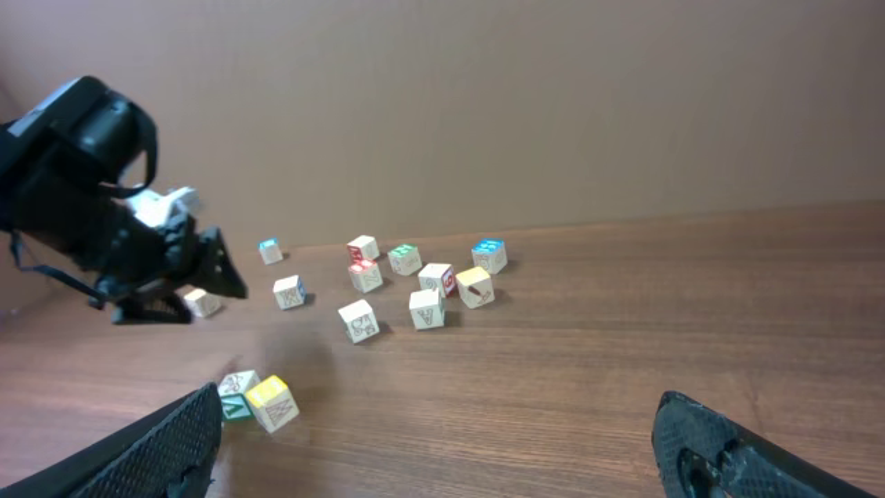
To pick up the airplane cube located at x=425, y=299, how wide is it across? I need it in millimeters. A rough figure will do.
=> roughly 35 mm
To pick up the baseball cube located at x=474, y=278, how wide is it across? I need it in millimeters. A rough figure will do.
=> roughly 36 mm
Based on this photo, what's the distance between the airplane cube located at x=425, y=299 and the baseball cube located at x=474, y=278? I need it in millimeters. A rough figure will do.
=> roughly 58 mm
